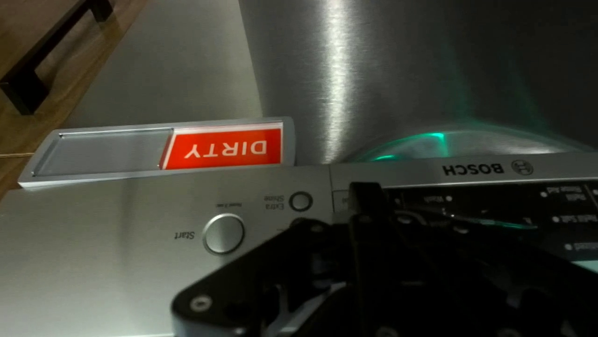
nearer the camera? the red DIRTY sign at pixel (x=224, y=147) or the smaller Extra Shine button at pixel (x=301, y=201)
The smaller Extra Shine button is closest.
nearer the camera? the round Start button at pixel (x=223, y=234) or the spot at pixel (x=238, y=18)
The round Start button at pixel (x=223, y=234) is closest.
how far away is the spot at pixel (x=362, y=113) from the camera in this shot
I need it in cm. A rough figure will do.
Estimated at 26 centimeters.
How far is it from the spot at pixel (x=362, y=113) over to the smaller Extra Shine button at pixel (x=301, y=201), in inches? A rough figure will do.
Straight line: 4 inches.
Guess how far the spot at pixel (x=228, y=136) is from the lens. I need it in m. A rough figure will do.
That's 0.24 meters.
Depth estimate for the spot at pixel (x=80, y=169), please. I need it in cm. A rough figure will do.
That's 22 centimeters.
